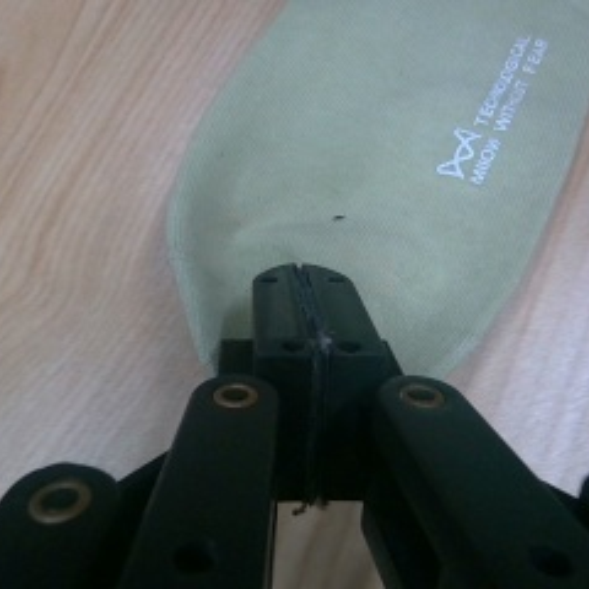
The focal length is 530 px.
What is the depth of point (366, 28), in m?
0.12
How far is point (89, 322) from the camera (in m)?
0.12
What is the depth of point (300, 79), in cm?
11.6
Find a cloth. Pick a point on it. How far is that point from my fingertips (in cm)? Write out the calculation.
Where the fingertips would meet: pixel (293, 330), depth ≈ 11.4 cm
Cloth: pixel (379, 155), depth ≈ 10.4 cm
Ahead = object depth - fingertip depth = 10.4 - 11.4 = -1.0 cm
Right of the fingertips ≈ 1.6 cm
Down from the fingertips ≈ -3.5 cm
Distance = √(ahead² + right² + down²) = √((-1.0)² + 1.6² + (-3.5)²) = 4.0 cm
